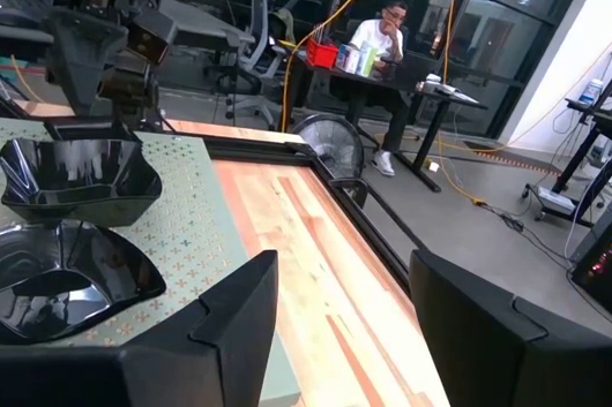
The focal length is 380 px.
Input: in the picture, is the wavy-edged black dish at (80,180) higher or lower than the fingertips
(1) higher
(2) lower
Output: (1)
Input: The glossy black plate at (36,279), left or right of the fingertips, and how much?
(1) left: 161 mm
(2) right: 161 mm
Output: (1)
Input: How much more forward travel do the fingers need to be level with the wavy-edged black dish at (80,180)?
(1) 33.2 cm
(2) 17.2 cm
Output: (2)
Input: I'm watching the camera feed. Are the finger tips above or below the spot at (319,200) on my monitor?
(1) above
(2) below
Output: (2)
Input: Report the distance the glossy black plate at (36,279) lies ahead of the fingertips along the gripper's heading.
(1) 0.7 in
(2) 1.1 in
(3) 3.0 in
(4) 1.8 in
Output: (3)
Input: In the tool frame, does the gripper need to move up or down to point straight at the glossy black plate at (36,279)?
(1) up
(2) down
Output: (2)
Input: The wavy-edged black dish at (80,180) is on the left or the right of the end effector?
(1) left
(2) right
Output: (1)
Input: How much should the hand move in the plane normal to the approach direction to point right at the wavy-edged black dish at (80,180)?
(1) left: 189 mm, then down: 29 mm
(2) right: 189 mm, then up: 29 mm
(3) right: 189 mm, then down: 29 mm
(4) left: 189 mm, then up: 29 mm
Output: (1)
